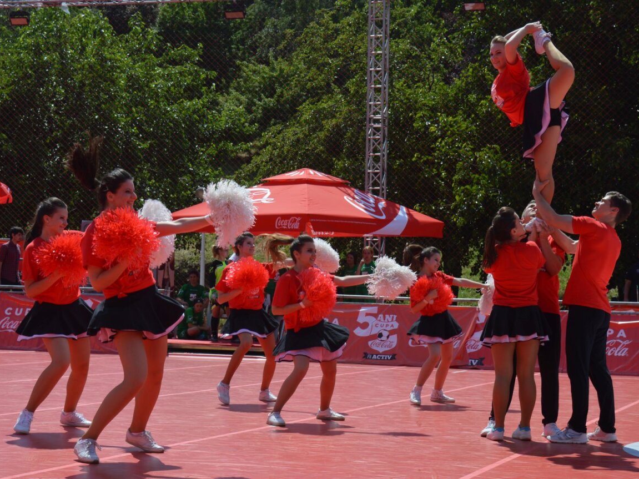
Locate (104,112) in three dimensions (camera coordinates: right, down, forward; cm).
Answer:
(-650, -382, 2677)

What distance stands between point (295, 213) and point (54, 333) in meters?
7.06

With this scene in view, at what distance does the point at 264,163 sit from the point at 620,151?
43.9 feet

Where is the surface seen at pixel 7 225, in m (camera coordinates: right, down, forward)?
(-8.91, -0.40, 25.34)

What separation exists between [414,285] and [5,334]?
898cm

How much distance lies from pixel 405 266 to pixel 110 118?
1929 cm

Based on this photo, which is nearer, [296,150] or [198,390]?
[198,390]

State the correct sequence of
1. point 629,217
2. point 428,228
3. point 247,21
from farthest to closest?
point 247,21 → point 629,217 → point 428,228

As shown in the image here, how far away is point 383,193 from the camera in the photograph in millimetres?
17106

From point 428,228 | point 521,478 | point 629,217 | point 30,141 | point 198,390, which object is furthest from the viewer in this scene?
point 30,141

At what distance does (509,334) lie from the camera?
6.78 meters

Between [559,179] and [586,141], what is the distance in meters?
1.00

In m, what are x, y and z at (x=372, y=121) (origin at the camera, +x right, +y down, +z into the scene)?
(1.05, -2.36, 17.70)

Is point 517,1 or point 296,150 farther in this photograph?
point 296,150

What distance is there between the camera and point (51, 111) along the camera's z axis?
26038 mm

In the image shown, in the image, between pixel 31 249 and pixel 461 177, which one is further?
pixel 461 177

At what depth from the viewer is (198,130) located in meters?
30.3

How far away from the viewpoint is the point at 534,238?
23.2 feet

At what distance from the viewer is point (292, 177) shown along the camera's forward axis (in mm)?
15017

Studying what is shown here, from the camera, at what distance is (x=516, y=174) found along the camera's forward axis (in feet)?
66.0

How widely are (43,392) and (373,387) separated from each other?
5071 mm

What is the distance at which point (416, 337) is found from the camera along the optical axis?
32.3 feet

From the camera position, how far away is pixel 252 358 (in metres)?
15.2
